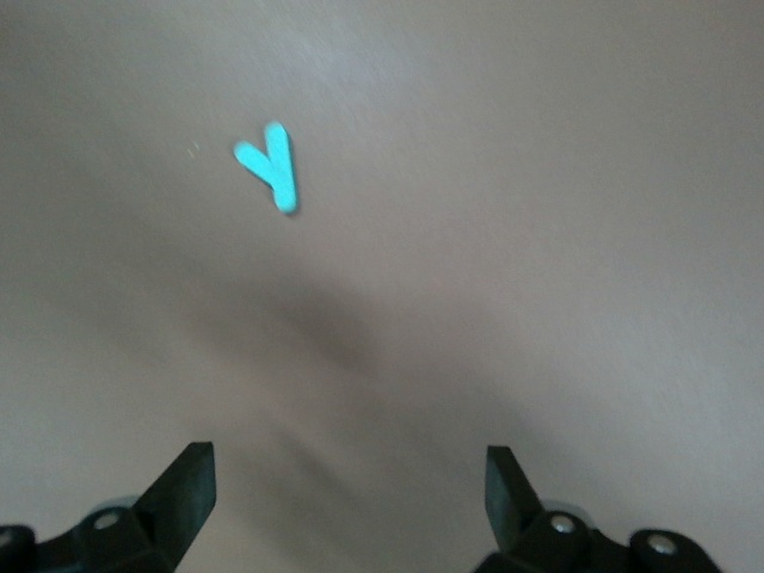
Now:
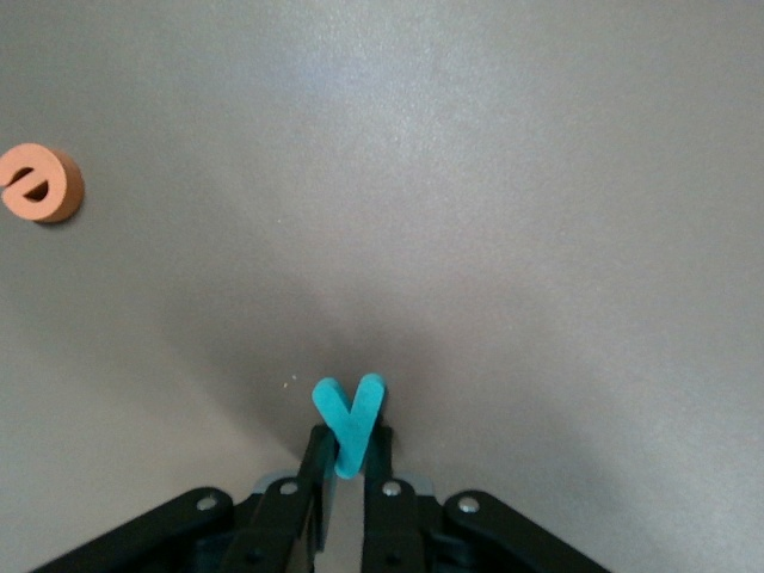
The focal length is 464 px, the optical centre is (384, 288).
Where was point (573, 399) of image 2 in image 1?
[410, 112]
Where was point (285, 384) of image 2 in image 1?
[190, 152]
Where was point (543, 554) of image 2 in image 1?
on the gripper
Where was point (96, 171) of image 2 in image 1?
out of view
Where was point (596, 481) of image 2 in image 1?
[441, 174]
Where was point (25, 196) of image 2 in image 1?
out of view
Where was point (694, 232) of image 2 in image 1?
out of view
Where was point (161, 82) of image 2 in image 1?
out of view
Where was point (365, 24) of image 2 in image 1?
out of view
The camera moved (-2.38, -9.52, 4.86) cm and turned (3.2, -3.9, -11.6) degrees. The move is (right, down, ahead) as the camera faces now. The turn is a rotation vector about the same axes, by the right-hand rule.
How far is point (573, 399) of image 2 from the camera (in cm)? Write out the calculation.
Match in image 1: (410, 112)
Lens distortion: small
Corrected for the turn = (410, 112) rotated by (-3.2, 3.9, 11.6) degrees = (473, 151)
Shift in y = 151 − 399 = -248 px
Pixels from centre = 151 − 288 = -137 px
Depth = (focal length × move down − pixels from centre × move ahead) / shift = (464 × (-9.52) − (-137) × 4.86) / (-248) = (-4417.28 − (-665.82)) / (-248) = -3751.46 / (-248) = 15.1 cm
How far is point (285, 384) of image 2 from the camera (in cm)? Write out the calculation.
Match in image 1: (190, 152)
Lens distortion: small
Corrected for the turn = (190, 152) rotated by (-3.2, 3.9, 11.6) degrees = (256, 151)
Shift in y = 151 − 384 = -233 px
Pixels from centre = 151 − 288 = -137 px
Depth = (focal length × move down − pixels from centre × move ahead) / shift = (464 × (-9.52) − (-137) × 4.86) / (-233) = (-4417.28 − (-665.82)) / (-233) = -3751.46 / (-233) = 16.1 cm
